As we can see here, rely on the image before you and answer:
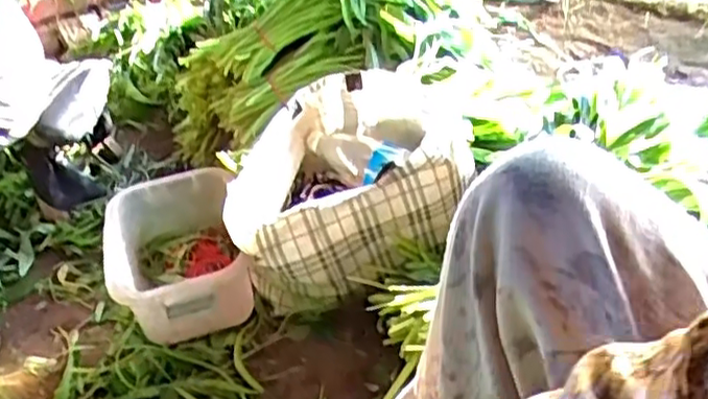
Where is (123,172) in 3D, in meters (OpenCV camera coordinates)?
(-0.414, -0.048, 1.268)

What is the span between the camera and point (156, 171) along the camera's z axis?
126.5 centimetres

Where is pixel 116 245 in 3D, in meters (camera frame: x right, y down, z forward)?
(-0.324, 0.063, 0.960)

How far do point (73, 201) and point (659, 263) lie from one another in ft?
3.170

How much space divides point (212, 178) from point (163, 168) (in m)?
0.257

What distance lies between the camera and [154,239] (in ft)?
3.522

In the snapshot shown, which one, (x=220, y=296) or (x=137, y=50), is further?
(x=137, y=50)

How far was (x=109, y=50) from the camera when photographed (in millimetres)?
1565

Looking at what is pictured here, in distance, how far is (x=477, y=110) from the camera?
0.940 metres

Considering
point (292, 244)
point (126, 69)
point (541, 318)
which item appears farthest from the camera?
point (126, 69)

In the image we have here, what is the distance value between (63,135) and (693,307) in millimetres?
919

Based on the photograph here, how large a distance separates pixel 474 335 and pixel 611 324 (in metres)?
0.097

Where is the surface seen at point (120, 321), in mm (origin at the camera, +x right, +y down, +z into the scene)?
(-327, 171, 988)

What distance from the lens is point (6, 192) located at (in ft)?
3.742

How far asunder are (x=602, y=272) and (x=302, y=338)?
60.2 cm

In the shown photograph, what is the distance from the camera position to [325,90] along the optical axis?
966mm

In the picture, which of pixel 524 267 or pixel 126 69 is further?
pixel 126 69

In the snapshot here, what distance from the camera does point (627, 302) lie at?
377mm

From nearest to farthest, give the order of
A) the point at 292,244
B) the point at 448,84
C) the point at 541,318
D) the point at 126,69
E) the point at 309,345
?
1. the point at 541,318
2. the point at 292,244
3. the point at 309,345
4. the point at 448,84
5. the point at 126,69

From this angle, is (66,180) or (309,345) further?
(66,180)

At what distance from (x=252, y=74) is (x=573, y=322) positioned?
31.90 inches

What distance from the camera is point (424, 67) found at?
1.072m

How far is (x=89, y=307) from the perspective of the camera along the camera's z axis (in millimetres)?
1020
